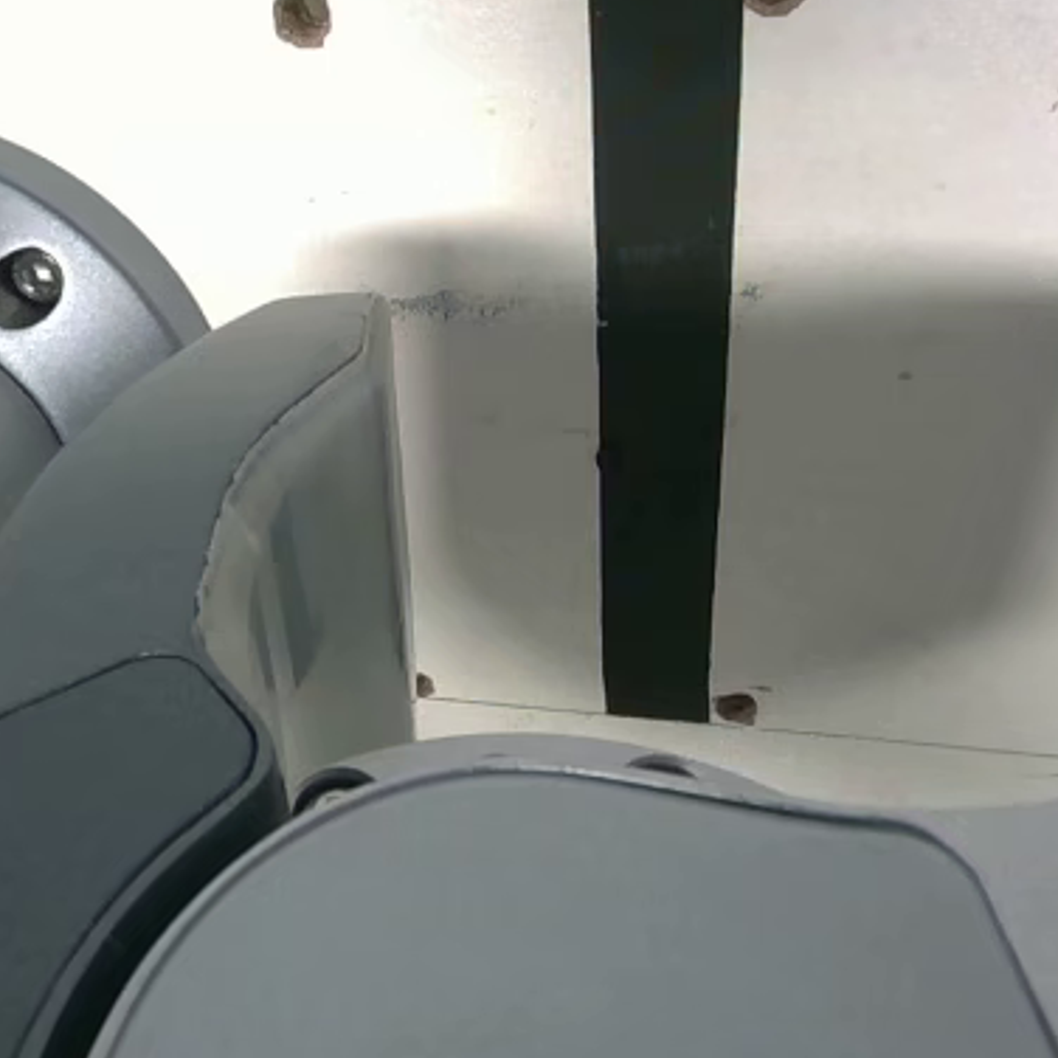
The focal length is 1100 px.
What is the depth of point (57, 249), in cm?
17.3
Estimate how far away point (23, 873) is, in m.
0.063
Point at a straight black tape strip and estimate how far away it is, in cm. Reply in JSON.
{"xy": [665, 308], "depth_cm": 17.0}
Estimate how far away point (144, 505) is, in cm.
8.7
